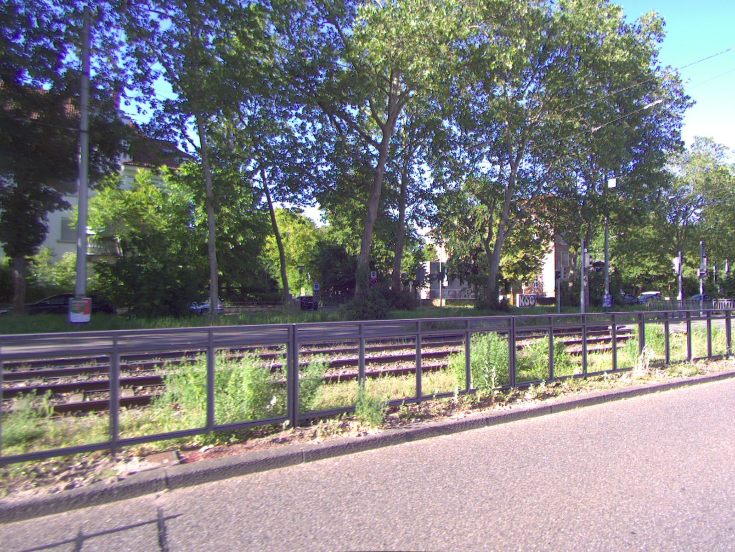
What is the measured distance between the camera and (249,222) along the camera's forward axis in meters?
37.1

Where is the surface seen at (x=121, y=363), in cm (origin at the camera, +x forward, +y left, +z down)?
(996, 525, 179)

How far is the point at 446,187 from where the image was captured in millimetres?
34994

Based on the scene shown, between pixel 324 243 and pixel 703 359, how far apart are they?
45222mm

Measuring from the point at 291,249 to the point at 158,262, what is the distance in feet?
137

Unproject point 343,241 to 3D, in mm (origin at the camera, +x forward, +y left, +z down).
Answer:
(50247, 2597, -3699)

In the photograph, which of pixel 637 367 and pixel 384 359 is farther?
pixel 384 359

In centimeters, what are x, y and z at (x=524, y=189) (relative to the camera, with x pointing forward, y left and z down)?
(3511, -1244, -651)

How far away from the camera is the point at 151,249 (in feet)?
68.3

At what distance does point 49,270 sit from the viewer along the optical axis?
3042 centimetres

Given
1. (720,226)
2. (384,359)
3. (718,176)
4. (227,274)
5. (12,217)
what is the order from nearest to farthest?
(384,359) < (12,217) < (227,274) < (718,176) < (720,226)

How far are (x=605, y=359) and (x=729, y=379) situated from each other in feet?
5.88

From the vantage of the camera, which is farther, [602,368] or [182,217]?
[182,217]

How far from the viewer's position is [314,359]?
9.94 m

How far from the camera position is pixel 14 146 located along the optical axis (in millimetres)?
21124

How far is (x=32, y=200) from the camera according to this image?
20.4 metres

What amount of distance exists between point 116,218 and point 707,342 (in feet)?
125

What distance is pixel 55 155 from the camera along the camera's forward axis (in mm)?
21997

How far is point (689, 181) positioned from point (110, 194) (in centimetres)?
5478

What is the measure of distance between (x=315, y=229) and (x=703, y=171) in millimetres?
43854

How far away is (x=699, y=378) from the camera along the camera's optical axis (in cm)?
677

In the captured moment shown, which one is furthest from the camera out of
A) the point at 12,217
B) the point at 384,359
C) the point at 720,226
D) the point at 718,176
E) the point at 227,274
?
the point at 720,226

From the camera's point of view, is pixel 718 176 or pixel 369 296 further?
pixel 718 176
